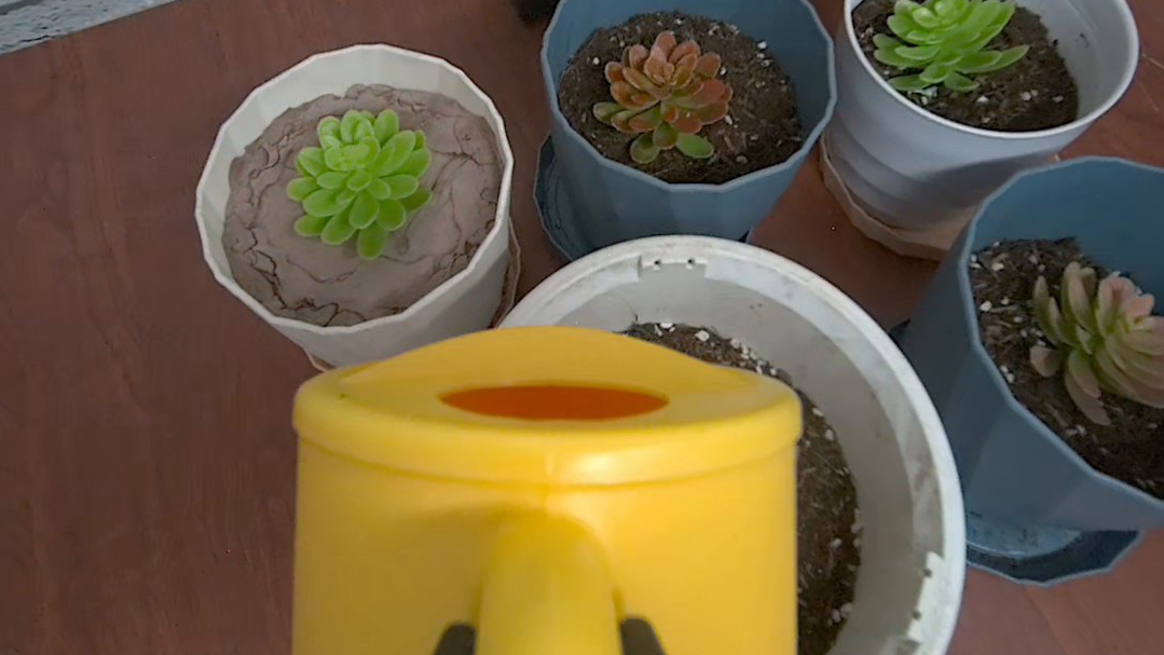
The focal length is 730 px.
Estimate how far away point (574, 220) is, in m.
0.42
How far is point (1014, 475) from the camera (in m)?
0.29
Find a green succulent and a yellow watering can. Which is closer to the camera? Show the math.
Green succulent: pixel (361, 192), depth: about 32.1 cm
Yellow watering can: pixel (548, 529), depth: about 7.8 cm
Comparison: 7.8 < 32.1
Answer: yellow watering can
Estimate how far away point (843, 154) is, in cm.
40.7
